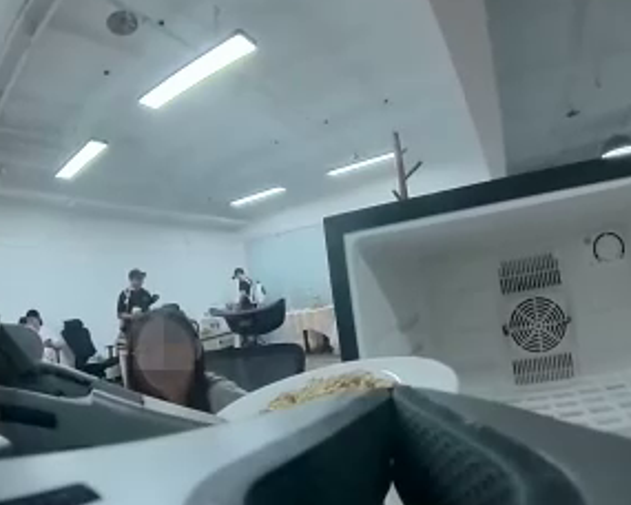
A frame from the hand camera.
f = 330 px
The open fridge @ column 614, row 311 is at a depth of 33 centimetres.
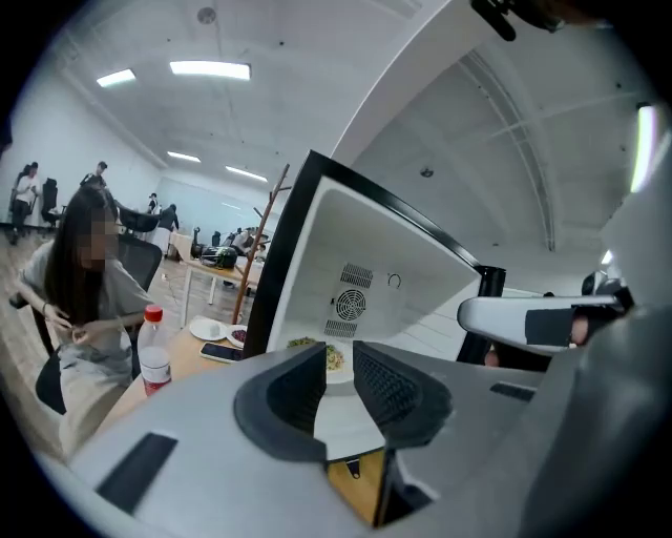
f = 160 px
The spot at column 232, row 201 is at a depth of 379 centimetres.
